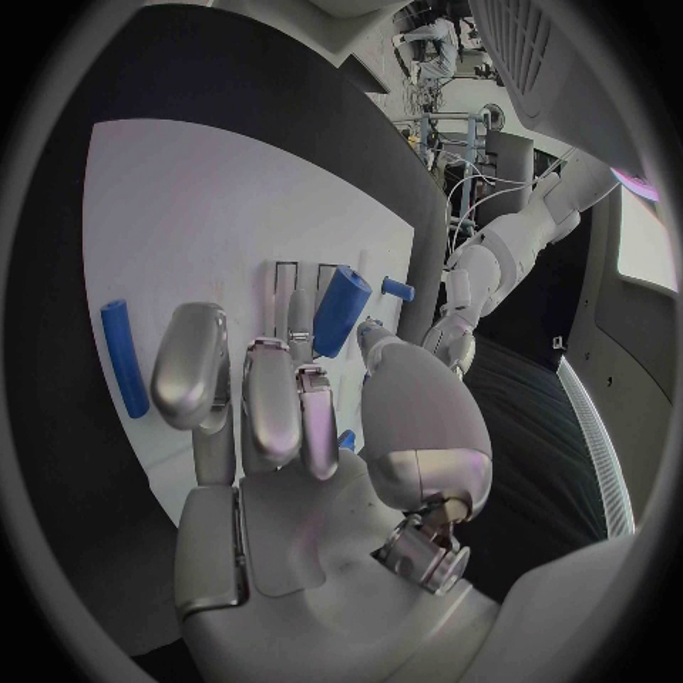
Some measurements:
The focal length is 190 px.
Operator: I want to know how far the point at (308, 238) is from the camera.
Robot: About 5.8 inches from the camera.
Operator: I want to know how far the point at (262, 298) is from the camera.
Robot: About 5.2 inches from the camera.
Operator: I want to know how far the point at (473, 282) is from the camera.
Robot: About 10.3 inches from the camera.
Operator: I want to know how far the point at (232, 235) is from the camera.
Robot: About 4.1 inches from the camera.
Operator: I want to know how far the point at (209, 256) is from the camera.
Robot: About 3.8 inches from the camera.
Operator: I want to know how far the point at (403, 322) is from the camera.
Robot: About 15.0 inches from the camera.
